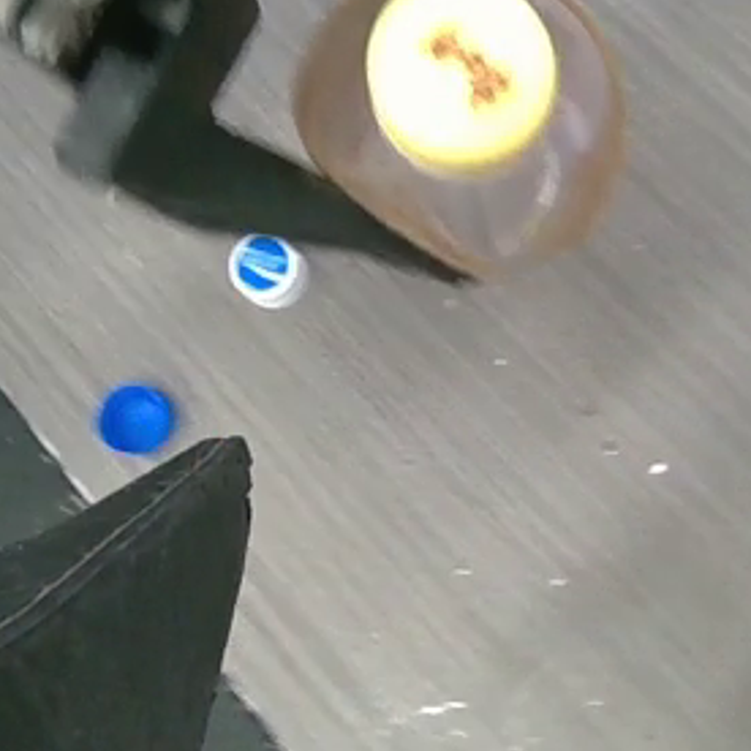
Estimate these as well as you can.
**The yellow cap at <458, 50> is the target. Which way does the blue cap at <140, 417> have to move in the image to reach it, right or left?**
Right

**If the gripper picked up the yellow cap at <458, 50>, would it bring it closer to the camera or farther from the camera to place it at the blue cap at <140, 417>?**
Farther

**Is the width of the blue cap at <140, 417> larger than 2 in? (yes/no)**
No

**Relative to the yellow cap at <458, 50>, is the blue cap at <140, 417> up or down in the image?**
Down

